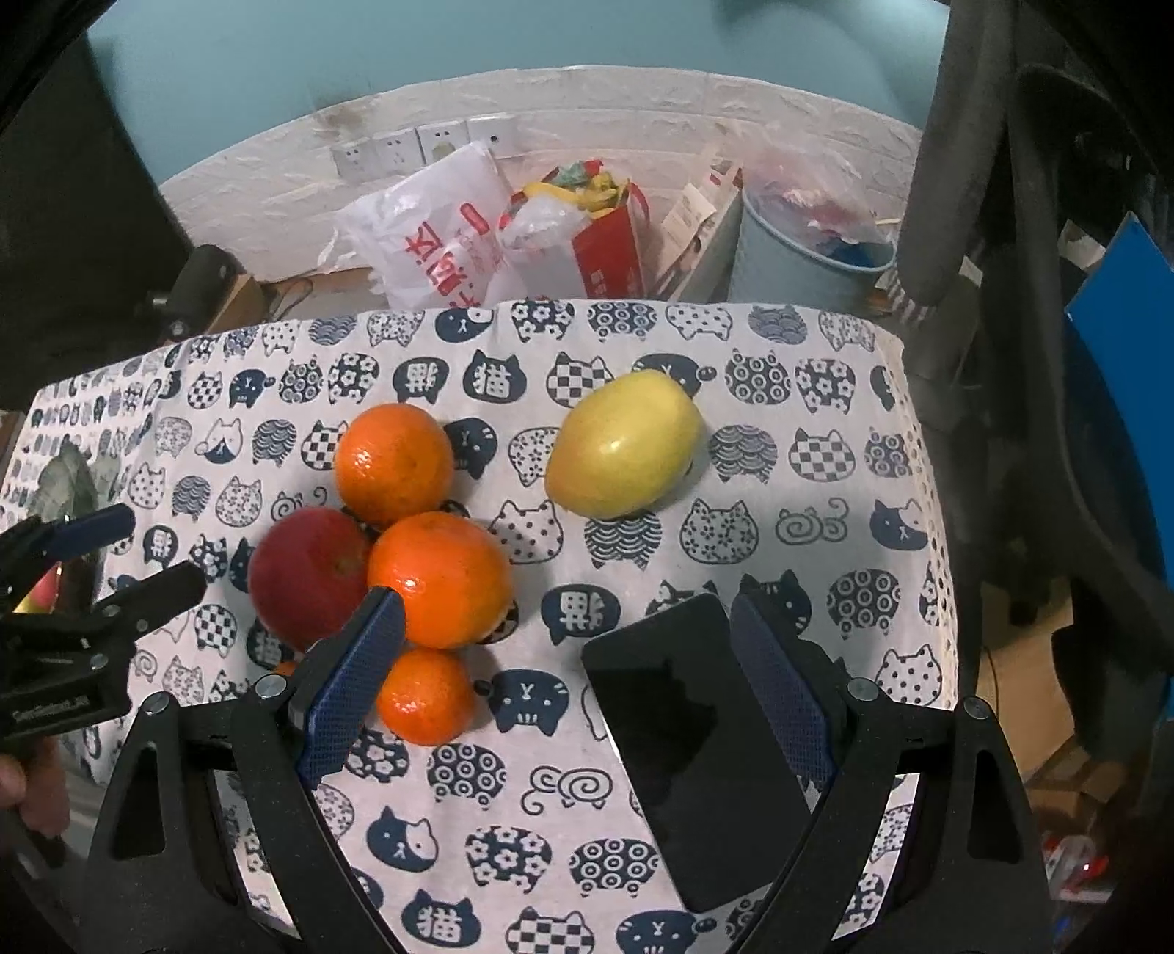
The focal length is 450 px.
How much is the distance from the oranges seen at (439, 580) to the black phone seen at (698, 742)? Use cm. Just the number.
13.9
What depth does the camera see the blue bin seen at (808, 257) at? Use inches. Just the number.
17.9
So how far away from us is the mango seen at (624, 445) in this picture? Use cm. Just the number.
19.1
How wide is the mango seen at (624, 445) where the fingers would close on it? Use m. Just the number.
0.079
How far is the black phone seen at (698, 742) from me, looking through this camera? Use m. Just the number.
0.177
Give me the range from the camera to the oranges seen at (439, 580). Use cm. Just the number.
17.6
